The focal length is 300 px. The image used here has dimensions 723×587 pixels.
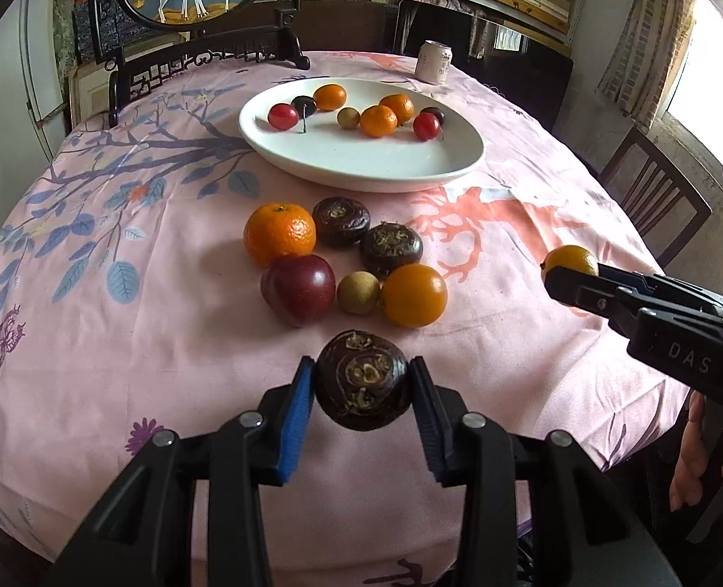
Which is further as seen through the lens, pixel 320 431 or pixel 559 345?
pixel 559 345

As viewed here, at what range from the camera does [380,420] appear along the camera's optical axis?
0.106m

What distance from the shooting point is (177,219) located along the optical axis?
0.651 feet

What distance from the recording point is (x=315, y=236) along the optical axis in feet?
0.595

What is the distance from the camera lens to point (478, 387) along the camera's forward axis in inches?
6.19

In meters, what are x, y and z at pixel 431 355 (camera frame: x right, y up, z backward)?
(0.040, -0.036, -0.167)

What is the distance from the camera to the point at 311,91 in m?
0.315

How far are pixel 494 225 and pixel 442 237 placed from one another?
2.31 inches

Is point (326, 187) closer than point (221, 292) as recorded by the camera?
No

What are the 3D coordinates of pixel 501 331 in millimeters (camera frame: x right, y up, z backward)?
(92, -25, -182)

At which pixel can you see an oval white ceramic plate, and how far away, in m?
(361,163), 0.255 m

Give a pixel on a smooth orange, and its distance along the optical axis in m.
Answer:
(413,295), 0.154 m

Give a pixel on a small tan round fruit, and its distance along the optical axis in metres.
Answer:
(357,292), 0.162 metres

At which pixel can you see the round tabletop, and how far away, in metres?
[117,368], 0.130 metres

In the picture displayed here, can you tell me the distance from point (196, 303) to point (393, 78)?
522mm

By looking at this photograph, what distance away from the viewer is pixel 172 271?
0.172 m

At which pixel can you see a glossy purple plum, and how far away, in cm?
[299, 288], 14.5 cm

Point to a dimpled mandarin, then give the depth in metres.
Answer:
(279,232), 0.163 metres

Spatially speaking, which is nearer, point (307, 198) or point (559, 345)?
point (559, 345)

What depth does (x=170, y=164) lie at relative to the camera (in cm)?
23.9

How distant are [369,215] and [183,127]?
0.947 feet

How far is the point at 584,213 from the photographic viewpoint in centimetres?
28.5

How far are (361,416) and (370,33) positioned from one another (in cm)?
133.7
